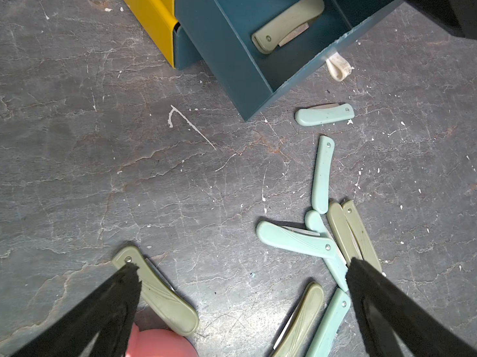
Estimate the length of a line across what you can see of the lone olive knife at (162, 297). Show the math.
True size ≈ 10.1 cm
Edges: (119, 251), (194, 332)
Apparent size = √((194 - 119)² + (332 - 251)²) = 110 px
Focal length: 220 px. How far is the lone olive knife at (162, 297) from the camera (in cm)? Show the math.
Depth = focal length · true size / apparent size = 220 · 10.1 / 110 = 20.2 cm
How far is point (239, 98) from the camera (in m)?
0.17
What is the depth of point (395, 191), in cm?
32.8
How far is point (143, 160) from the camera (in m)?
0.23
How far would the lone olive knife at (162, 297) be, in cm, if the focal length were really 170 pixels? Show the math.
Depth = focal length · true size / apparent size = 170 · 10.1 / 110 = 15.6 cm
